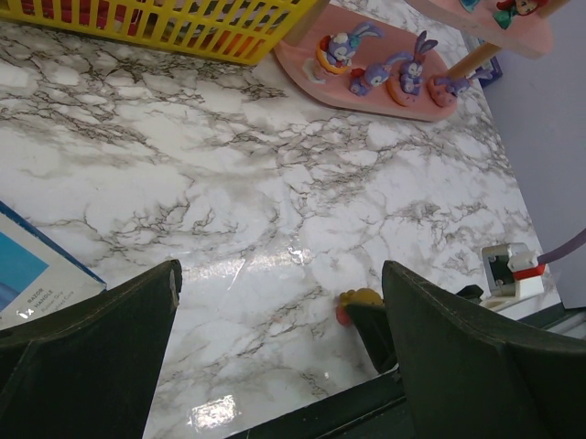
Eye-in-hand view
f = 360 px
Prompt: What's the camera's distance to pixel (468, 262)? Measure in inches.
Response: The distance between the lens and pixel (468, 262) is 23.0 in.

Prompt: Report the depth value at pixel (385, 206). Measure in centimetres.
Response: The depth of pixel (385, 206) is 52.2 cm.

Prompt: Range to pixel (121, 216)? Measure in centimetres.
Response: In camera coordinates, pixel (121, 216) has a depth of 33.1 cm.

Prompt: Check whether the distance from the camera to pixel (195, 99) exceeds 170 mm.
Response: yep

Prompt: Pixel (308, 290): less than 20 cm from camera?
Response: nope

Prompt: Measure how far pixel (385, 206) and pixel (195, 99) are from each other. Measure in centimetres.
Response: Pixel (195, 99) lies at a distance from pixel (385, 206) of about 29.5 cm.

